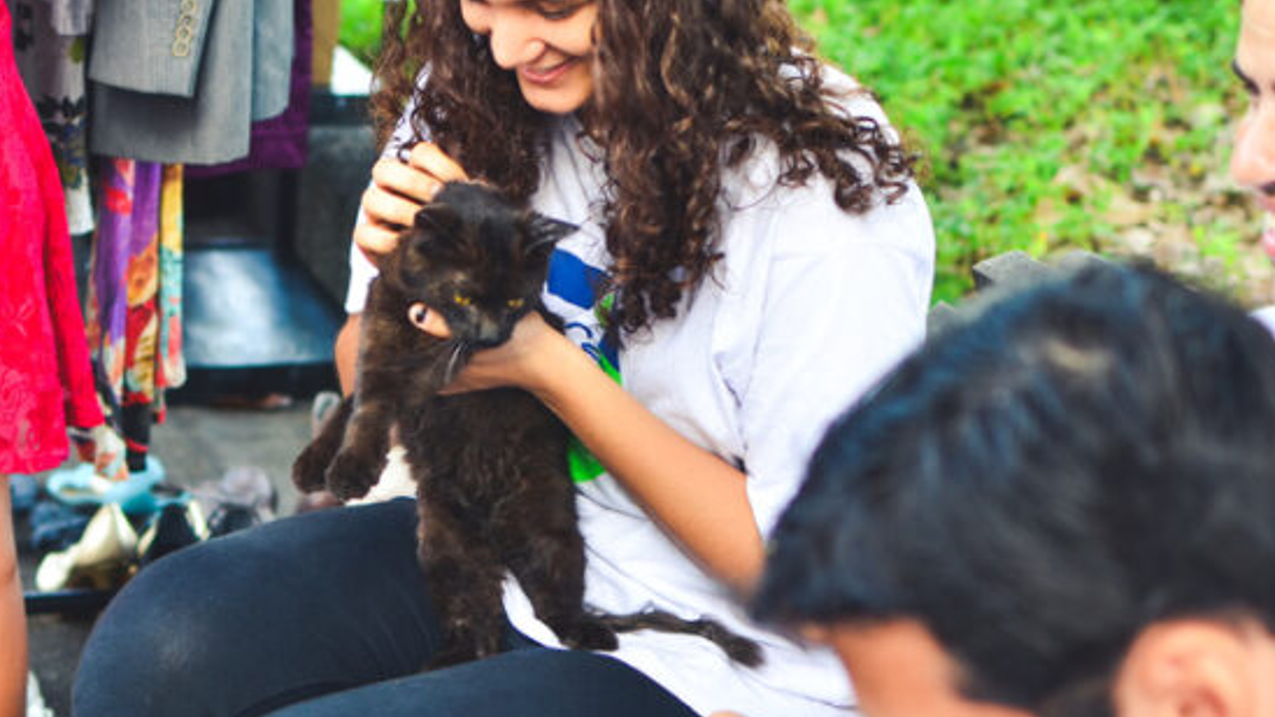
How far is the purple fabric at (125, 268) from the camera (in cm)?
326.8
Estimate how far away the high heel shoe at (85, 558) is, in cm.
344.9
